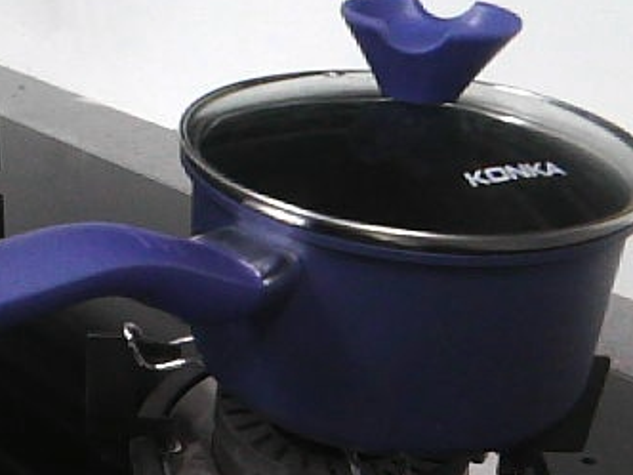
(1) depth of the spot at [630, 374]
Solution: 49.1 cm
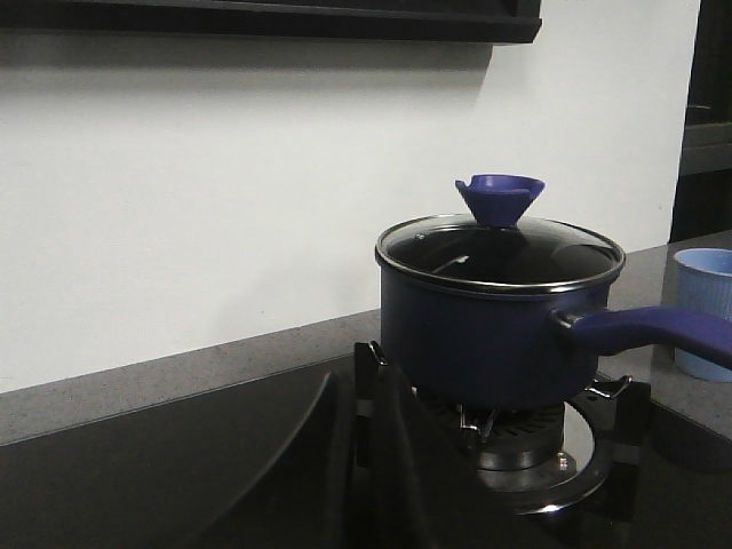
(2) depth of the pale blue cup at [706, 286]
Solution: 49.3 cm
